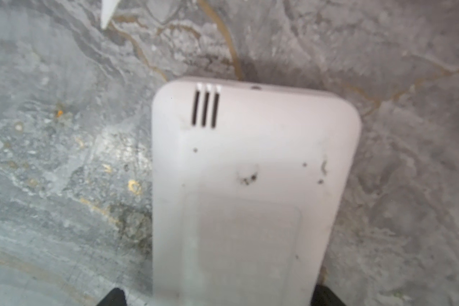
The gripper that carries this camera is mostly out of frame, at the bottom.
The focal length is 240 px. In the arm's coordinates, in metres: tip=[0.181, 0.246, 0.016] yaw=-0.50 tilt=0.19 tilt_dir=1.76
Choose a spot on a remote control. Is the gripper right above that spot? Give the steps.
Remote control: pixel (249, 183)
Spot straight below the gripper: (217, 301)
Error right in the picture ≈ 0.011 m
Error up in the picture ≈ 0.053 m
Picture right, in the arm's axes = (cos(yaw), sin(yaw)) = (cos(-0.50), sin(-0.50)) = (0.878, -0.479)
Picture up, in the arm's axes = (-sin(yaw), cos(yaw)) = (0.479, 0.878)
Move = error right × picture right + error up × picture up = 0.011 × (0.878, -0.479) + 0.053 × (0.479, 0.878) = (0.035, 0.041) m
Goal = tip + move = (0.181, 0.246) + (0.035, 0.041) = (0.216, 0.287) m
Length of the move = √(0.035² + 0.041²) = 0.054 m
Lined up (within 0.02 m)? 0.054 ≥ 0.02, so no
